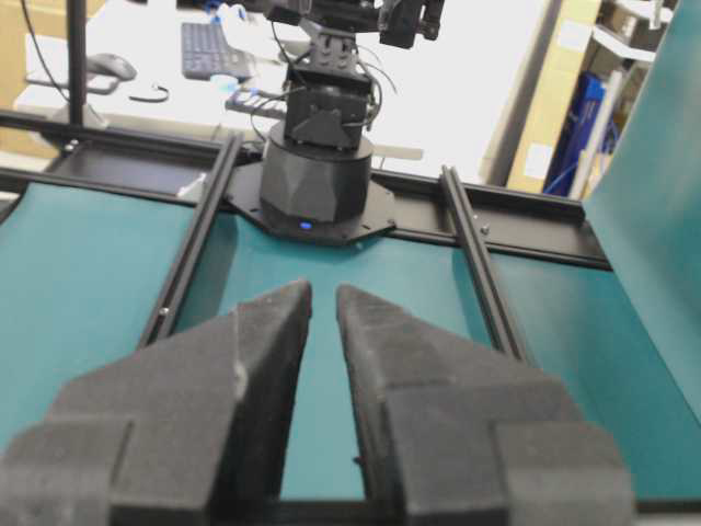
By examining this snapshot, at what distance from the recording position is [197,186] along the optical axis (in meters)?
0.87

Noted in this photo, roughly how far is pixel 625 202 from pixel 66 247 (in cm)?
66.0

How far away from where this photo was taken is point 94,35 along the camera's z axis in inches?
63.60

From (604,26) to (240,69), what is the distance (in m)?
1.39

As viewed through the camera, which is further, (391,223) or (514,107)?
(514,107)

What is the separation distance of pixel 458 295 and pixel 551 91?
1.87 meters

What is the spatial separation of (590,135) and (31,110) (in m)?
1.94

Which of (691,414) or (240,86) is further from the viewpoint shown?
(240,86)

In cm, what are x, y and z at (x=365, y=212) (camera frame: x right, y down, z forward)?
(2.3, -7.4, 87.0)

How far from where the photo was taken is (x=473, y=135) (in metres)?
2.48

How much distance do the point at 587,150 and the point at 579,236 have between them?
1.65 m

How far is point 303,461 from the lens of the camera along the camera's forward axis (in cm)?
52.1

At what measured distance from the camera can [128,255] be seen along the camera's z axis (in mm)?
715

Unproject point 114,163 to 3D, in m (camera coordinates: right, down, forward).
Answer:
(-0.293, -0.138, 0.899)

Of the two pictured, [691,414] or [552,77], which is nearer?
[691,414]

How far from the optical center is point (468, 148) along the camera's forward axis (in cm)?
249.7

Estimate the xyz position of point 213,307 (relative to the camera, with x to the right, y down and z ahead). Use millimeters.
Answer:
(-125, 32, 665)

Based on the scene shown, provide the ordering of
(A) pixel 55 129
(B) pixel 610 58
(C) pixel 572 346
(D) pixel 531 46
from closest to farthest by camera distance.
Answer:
(C) pixel 572 346 → (A) pixel 55 129 → (D) pixel 531 46 → (B) pixel 610 58

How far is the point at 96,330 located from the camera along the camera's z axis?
1.989ft

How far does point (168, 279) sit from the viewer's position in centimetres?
64.4

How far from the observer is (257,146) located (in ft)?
3.31

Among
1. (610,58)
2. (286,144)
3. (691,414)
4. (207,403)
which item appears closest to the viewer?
(207,403)

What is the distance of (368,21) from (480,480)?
0.71 metres
